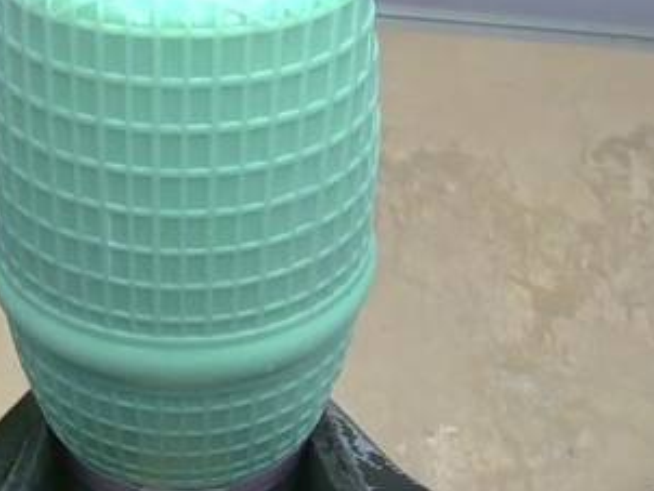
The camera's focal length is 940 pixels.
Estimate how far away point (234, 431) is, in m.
0.11
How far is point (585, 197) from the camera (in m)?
0.60
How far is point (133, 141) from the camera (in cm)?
8.4
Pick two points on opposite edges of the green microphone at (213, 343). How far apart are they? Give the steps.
Actual size ≈ 3.7 cm
Endpoints: (16, 343), (349, 343)
Size in the image = 349 - 16 = 333 px
